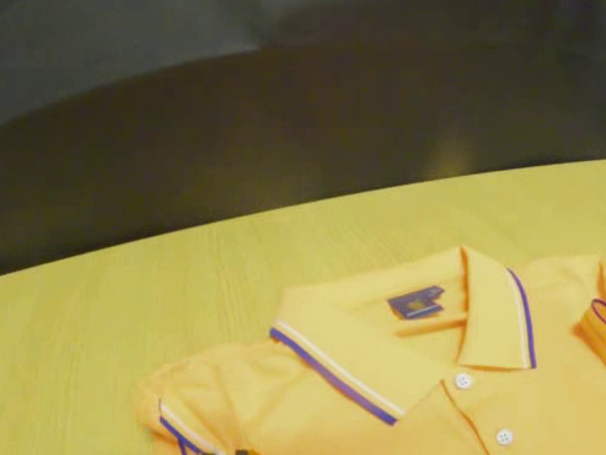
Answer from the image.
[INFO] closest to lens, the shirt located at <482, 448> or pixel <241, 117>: the shirt located at <482, 448>
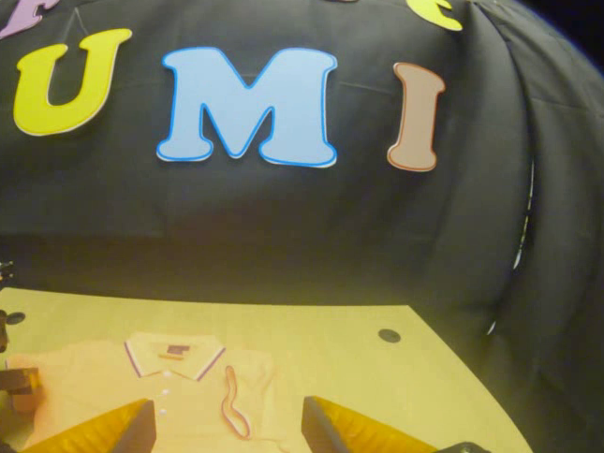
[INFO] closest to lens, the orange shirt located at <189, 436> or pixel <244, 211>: the orange shirt located at <189, 436>
